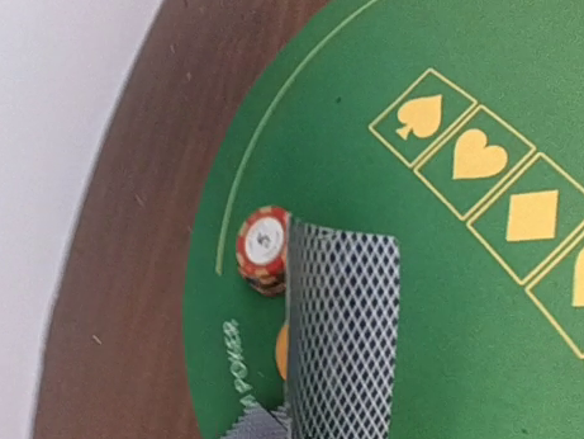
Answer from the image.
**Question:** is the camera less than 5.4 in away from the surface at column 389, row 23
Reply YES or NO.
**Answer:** NO

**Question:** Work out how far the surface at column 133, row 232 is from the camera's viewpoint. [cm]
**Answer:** The camera is 38.6 cm from the surface at column 133, row 232.

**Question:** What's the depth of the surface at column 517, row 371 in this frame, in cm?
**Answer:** 16.4 cm from the camera.

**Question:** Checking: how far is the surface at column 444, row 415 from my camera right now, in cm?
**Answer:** About 17.7 cm.

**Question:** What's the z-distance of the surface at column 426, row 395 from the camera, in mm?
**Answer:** Maybe 185 mm.

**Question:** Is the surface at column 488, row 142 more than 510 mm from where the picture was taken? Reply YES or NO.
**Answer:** NO

